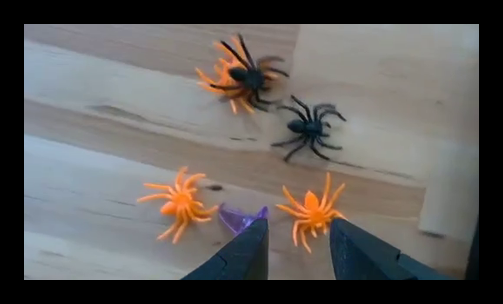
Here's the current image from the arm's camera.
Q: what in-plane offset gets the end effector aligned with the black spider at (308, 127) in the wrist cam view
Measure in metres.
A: right by 0.004 metres, then up by 0.033 metres
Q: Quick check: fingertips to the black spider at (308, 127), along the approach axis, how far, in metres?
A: approx. 0.035 metres
